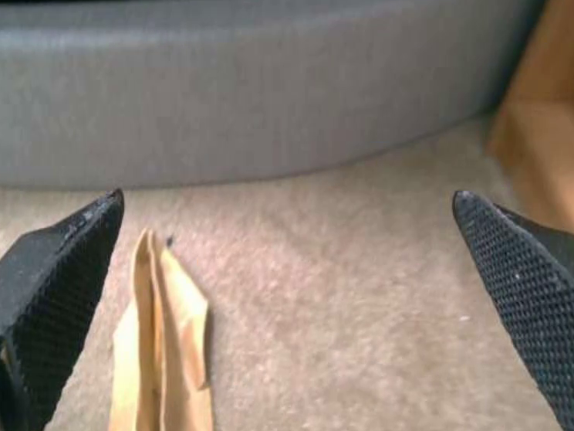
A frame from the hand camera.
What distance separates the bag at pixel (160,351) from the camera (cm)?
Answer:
38.0 cm
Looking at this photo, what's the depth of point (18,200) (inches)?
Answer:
18.5 in
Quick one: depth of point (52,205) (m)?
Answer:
0.471 m
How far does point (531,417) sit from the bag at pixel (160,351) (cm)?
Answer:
37.7 cm
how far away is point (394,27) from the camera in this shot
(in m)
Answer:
0.408 m
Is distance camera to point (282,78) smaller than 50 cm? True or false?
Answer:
true
